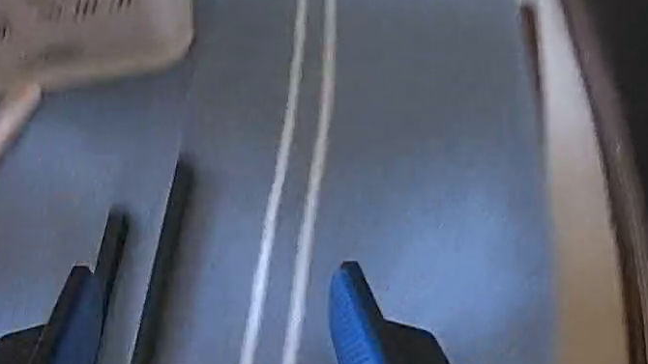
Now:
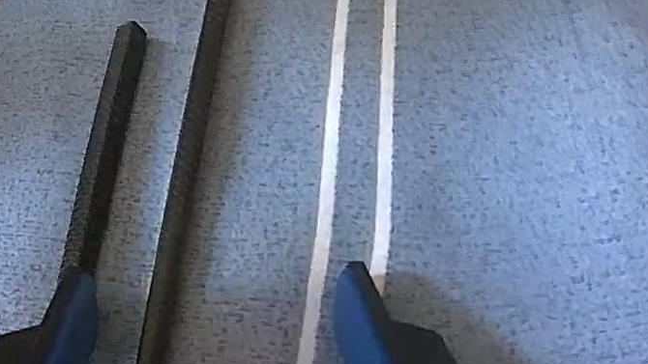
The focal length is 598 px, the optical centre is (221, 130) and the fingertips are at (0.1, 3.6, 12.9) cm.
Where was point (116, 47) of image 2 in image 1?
[105, 237]
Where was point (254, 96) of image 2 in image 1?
[205, 266]
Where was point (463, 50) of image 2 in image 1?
[369, 229]
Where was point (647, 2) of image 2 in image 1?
[534, 175]
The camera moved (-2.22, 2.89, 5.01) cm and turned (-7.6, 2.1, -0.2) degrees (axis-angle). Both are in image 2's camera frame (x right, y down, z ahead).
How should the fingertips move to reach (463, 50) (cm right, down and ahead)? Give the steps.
Same point in image 1: (369, 229)
Lens distortion: too large to triangulate
Depth by eye ≈ 14.7 cm
Right of the camera ≈ 6.4 cm
Down from the camera ≈ -2.1 cm
Offset = (right, down, depth) − fingertips = (6.4, -2.1, 14.7) − (0.1, 3.6, 12.9) = (6.3, -5.7, 1.8) cm
Is that point where the fingertips would close? no
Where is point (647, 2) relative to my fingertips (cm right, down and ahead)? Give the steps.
Same point in image 1: (534, 175)
Lens distortion: too large to triangulate
Depth by eye ≈ 13.6 cm
Right of the camera ≈ 12.2 cm
Down from the camera ≈ -3.7 cm
Offset = (right, down, depth) − fingertips = (12.2, -3.7, 13.6) − (0.1, 3.6, 12.9) = (12.1, -7.3, 0.7) cm
Is that point where the fingertips would close? no
